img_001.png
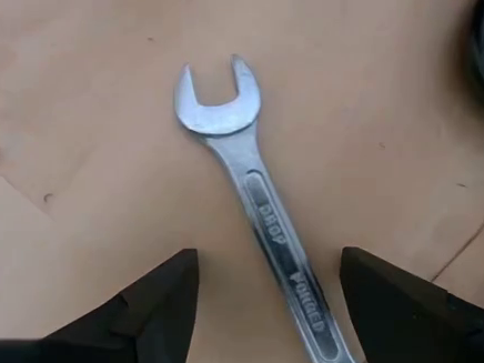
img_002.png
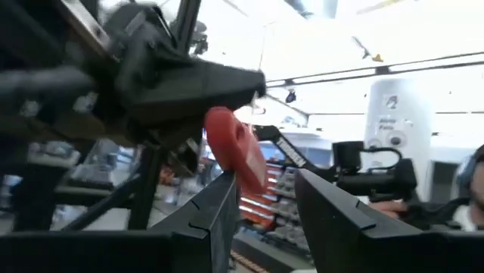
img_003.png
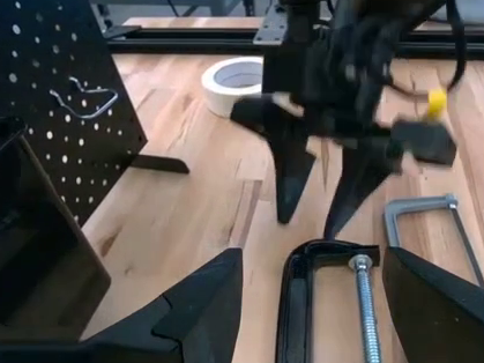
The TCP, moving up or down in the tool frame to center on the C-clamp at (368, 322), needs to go 12.4cm down.
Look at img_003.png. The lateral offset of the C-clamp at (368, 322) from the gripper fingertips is 5.3cm to the right.
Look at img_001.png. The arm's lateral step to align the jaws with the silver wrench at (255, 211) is 0.5cm to the left.
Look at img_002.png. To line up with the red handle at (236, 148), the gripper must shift left.
